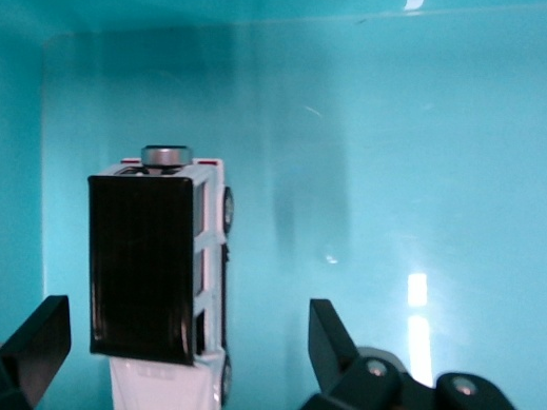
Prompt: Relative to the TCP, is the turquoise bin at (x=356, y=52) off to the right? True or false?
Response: true

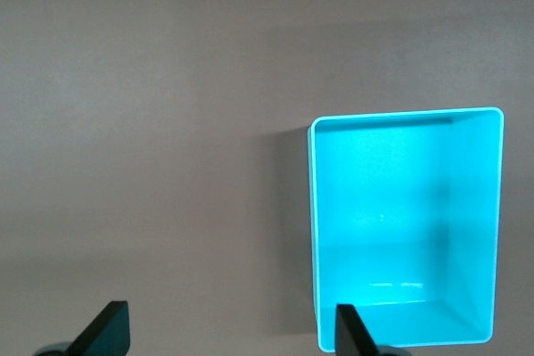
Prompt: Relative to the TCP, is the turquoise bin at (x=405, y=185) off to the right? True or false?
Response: true

